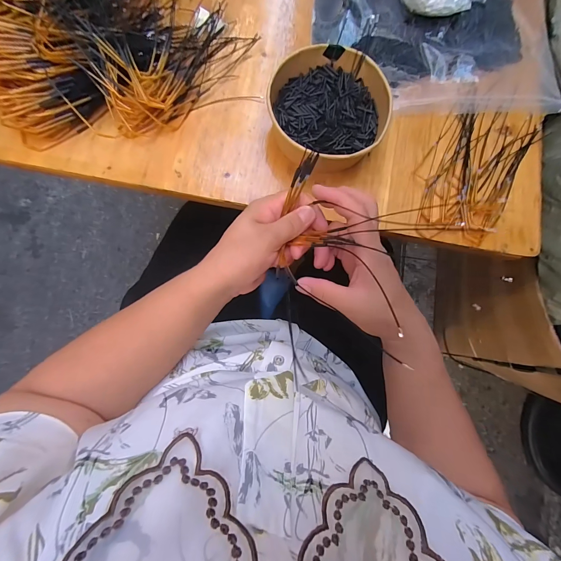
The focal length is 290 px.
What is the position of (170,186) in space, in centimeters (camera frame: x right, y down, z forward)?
(-13.2, -11.2, 35.2)

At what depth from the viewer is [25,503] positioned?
15.4cm

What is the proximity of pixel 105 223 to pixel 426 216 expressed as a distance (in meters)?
1.032

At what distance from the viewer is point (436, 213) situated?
1.201ft

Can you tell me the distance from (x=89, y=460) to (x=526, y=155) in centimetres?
56.3

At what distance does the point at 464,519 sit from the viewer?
16.7cm

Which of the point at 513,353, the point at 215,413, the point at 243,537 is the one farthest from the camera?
the point at 513,353

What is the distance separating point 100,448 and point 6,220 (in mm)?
1237

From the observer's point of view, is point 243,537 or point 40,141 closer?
point 243,537

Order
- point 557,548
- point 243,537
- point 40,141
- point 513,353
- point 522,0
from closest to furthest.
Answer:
point 243,537, point 40,141, point 522,0, point 513,353, point 557,548

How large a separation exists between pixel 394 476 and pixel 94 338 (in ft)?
0.894

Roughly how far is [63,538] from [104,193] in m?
1.126

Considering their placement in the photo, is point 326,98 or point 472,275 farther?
point 472,275

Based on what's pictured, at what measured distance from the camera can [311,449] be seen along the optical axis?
0.201m

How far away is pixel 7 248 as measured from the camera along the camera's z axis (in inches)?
39.76

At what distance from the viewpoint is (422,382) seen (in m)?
0.278

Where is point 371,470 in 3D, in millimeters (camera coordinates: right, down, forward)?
(57, 119, 185)

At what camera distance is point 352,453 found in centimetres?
19.8

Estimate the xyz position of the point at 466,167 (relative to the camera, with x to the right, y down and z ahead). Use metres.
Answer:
(0.242, -0.146, 0.383)

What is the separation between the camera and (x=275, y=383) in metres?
0.236

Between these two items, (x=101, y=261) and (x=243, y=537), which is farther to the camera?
(x=101, y=261)

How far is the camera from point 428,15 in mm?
381

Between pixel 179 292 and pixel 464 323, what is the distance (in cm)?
78.1
